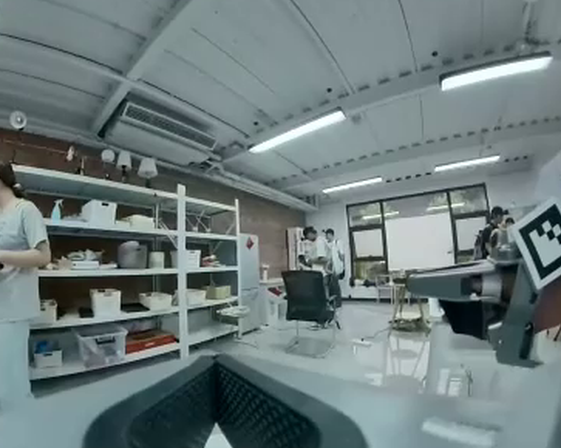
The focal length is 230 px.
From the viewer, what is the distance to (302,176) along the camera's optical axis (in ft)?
16.289

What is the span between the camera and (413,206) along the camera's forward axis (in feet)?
19.366

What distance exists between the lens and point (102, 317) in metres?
1.483

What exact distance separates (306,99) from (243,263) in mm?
2265

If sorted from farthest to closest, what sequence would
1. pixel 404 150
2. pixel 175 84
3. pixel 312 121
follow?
pixel 404 150 > pixel 312 121 > pixel 175 84

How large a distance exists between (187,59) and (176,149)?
3.902ft

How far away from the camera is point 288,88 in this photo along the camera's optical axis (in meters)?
2.461

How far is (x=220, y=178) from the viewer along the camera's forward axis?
371.2 cm

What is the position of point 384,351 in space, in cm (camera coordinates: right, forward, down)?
(128.4, 255.9, 144.3)

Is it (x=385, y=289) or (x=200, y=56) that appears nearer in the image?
(x=200, y=56)

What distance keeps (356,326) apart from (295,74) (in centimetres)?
360.3

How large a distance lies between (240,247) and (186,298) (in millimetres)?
1140

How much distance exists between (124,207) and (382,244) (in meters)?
5.968

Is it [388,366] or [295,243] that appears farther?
[295,243]

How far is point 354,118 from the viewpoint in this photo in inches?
123.76

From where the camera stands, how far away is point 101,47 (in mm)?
1313

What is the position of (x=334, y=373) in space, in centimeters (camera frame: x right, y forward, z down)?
(58.7, 205.3, 139.8)

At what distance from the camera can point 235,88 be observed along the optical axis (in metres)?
2.319

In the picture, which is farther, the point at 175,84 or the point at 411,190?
the point at 411,190

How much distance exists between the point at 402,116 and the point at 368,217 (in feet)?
11.851

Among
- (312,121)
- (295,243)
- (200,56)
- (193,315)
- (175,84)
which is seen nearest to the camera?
(200,56)

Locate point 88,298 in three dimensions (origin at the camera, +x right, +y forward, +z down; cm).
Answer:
(-194.5, 179.4, 78.4)

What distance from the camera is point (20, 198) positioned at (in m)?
0.758
